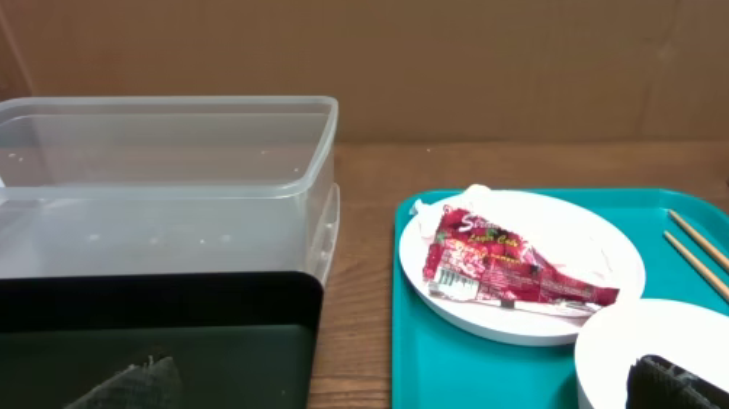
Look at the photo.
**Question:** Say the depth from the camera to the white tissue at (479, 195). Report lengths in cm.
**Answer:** Estimated at 42.5 centimeters.

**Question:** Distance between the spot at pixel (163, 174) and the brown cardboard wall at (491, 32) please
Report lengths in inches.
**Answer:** Estimated: 15.4 inches.

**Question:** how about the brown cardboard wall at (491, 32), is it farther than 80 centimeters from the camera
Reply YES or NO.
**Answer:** NO.

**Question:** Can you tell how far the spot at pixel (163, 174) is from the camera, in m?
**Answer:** About 0.493 meters.

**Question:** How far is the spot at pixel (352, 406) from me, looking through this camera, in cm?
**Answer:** The depth is 27.9 centimeters.

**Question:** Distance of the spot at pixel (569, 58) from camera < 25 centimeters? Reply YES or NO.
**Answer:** NO.

